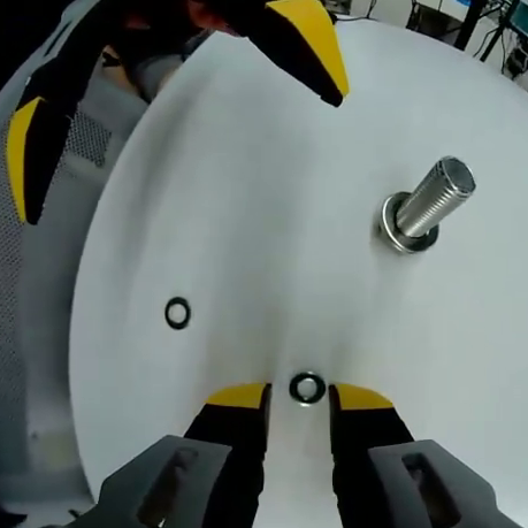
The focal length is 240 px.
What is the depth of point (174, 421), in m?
0.122
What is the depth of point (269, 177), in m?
0.147
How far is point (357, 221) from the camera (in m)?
0.139
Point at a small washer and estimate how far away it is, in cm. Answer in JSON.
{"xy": [306, 385], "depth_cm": 12.4}
